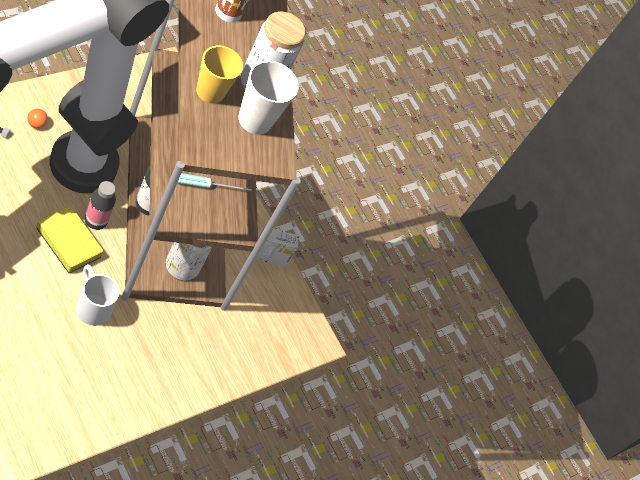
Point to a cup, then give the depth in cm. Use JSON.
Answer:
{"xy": [218, 73], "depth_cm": 200.8}

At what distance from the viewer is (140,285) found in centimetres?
230.3

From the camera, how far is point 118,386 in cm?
220.6

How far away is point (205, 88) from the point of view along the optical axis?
6.461 ft

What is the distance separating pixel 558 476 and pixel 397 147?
1.140m

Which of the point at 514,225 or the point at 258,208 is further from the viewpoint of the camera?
the point at 514,225

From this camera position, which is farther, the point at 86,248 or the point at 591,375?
the point at 591,375

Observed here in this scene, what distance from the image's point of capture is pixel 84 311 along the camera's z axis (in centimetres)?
221.7

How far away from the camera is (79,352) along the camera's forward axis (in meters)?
2.214

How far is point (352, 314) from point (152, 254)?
4.106 ft

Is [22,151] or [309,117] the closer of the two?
[22,151]

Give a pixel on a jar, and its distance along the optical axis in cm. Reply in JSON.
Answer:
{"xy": [276, 42], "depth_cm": 192.5}

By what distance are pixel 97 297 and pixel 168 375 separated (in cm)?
20.0

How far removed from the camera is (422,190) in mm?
3825

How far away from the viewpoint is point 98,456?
2.146 meters

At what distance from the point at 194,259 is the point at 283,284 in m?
0.236

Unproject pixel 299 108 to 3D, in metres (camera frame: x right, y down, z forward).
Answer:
(-0.065, -0.414, 3.829)

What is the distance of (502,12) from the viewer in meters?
4.356

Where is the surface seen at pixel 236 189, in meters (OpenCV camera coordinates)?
(-0.152, -0.092, 2.209)
